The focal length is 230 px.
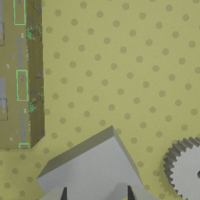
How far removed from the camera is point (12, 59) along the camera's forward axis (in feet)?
0.543

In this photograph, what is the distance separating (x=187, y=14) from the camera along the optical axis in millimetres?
201

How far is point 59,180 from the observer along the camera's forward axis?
176mm

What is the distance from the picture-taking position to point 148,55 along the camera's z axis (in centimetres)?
20.5

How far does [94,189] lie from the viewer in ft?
0.579

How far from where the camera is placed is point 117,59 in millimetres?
206
